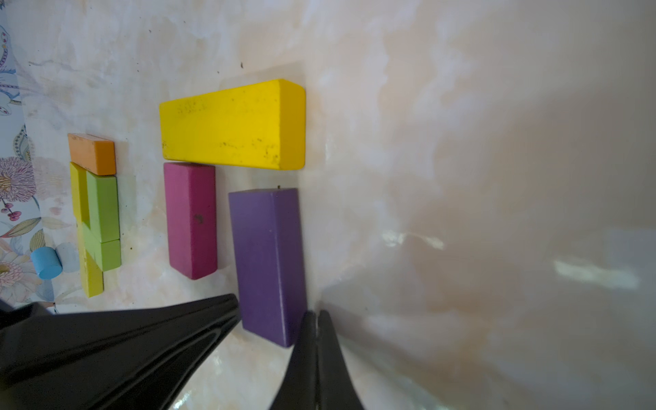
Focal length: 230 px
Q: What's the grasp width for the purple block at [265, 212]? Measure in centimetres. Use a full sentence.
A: The width across the purple block at [265, 212] works out to 3.0 centimetres.
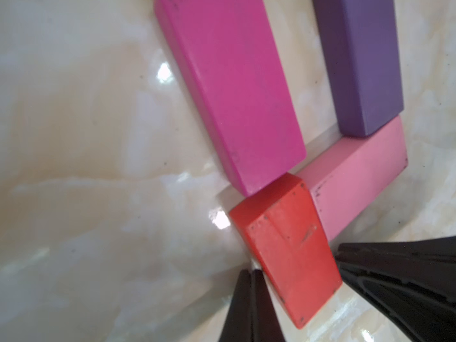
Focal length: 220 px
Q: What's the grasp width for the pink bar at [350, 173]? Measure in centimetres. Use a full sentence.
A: The width across the pink bar at [350, 173] works out to 3.1 centimetres.
